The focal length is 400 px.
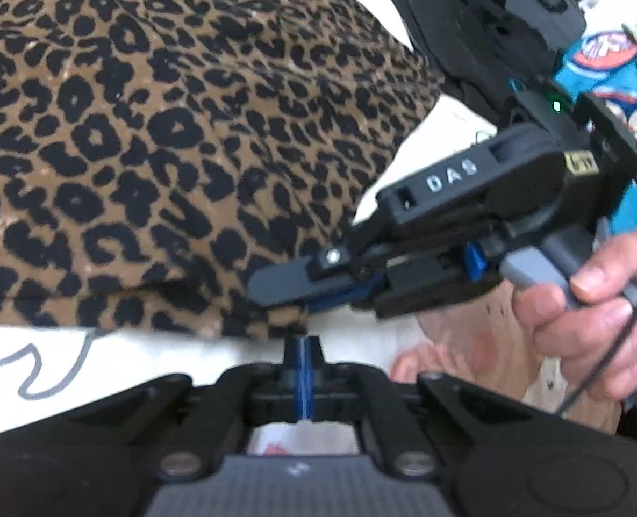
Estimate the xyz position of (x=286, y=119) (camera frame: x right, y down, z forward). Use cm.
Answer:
(-2.0, -9.0, 25.1)

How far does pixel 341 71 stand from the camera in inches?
12.38

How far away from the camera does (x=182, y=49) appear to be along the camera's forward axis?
0.718 ft

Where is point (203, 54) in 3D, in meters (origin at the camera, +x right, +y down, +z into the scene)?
(-0.073, -0.132, 0.228)

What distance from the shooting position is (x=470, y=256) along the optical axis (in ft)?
0.57

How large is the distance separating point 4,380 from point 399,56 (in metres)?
0.42

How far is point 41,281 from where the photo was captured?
136mm

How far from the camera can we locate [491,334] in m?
0.31

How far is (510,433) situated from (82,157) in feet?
0.64

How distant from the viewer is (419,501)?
0.05 metres

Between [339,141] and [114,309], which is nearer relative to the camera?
[114,309]

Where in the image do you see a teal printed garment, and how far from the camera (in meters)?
(624, 100), 0.426 meters

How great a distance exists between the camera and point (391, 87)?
0.33 m

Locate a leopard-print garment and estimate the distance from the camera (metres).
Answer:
[114,100], 0.181 metres

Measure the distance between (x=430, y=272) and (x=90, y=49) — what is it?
22.3 cm

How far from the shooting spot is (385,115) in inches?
12.41

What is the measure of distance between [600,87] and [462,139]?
0.31 meters

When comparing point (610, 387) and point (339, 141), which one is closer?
point (610, 387)

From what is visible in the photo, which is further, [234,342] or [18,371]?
[234,342]
